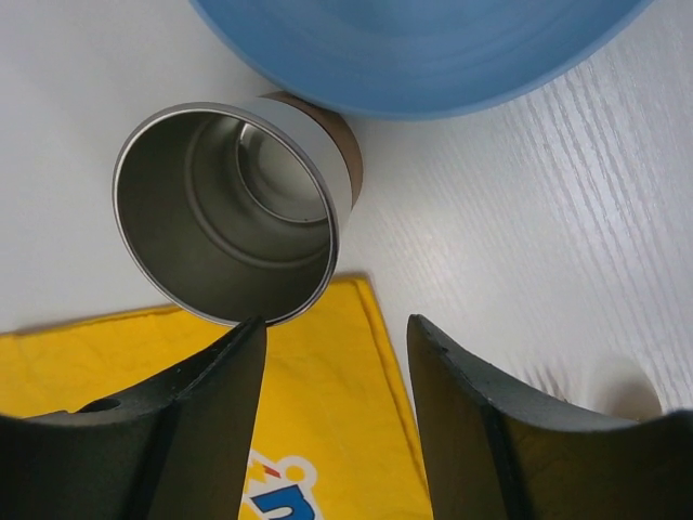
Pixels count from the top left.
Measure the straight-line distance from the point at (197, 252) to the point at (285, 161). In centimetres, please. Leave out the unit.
6.2

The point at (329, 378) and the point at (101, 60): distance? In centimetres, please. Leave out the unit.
21.0

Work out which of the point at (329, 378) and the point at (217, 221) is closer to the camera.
point at (217, 221)

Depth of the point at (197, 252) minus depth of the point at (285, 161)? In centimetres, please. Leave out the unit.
-2.9

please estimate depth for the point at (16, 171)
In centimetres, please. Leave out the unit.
24.5

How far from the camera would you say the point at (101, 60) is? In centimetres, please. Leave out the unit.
20.5

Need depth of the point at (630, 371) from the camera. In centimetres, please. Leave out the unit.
21.9

